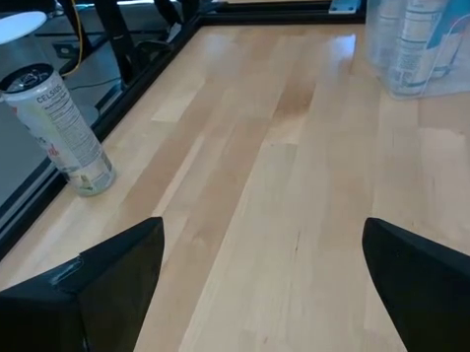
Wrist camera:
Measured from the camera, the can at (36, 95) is 11.9 inches away.
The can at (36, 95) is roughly 2.2 inches across.
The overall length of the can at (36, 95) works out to 6.3 inches.
